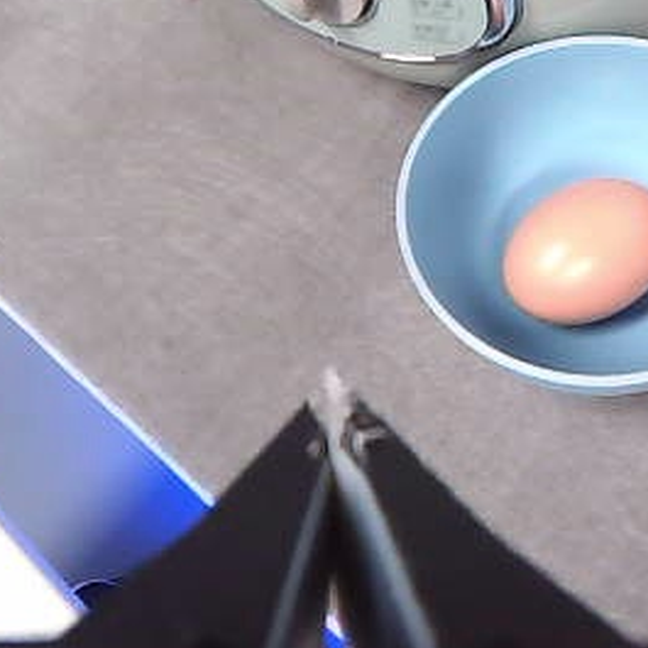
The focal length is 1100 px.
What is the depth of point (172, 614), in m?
0.082
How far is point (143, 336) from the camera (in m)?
0.401
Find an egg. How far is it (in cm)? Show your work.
Pixel: (588, 250)
Edges: (558, 190), (618, 311)
Size in the image = √((618 - 558)² + (311 - 190)²) = 135 px
Physical size ≈ 4.3 cm
Distance from the camera = focal length × physical size / size in the image = 1100 × 4.3 / 135 = 35.0 cm
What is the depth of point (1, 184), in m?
0.445
